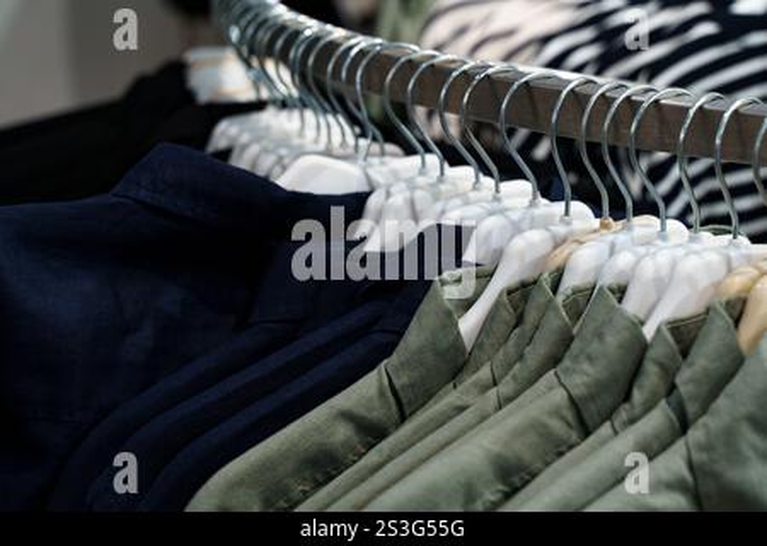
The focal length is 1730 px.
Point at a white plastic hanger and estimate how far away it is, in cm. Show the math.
Pixel: (530, 241)
Endpoints: (472, 343), (595, 81)
Apparent size = √((595 - 472)² + (343 - 81)²) = 289 px
Real size ≈ 19.7 cm
Distance = focal length · real size / apparent size = 1730 · 19.7 / 289 = 117.9 cm
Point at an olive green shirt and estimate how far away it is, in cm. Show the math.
Pixel: (362, 408)
Endpoints: (195, 511), (508, 299)
Apparent size = √((508 - 195)² + (511 - 299)²) = 378 px
Real size ≈ 24.5 cm
Distance = focal length · real size / apparent size = 1730 · 24.5 / 378 = 112.1 cm
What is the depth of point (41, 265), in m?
1.237
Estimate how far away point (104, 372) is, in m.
1.242
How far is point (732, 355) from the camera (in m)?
1.040
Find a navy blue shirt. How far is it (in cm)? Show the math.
Pixel: (270, 391)
Endpoints: (99, 511), (464, 238)
Apparent size = √((464 - 99)² + (511 - 238)²) = 456 px
Real size ≈ 30.2 cm
Distance = focal length · real size / apparent size = 1730 · 30.2 / 456 = 114.6 cm
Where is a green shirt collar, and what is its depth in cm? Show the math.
Pixel: (602, 359)
Endpoints: (588, 427), (614, 294)
Apparent size = √((614 - 588)² + (427 - 294)²) = 136 px
Real size ≈ 8.4 cm
Distance = focal length · real size / apparent size = 1730 · 8.4 / 136 = 106.9 cm
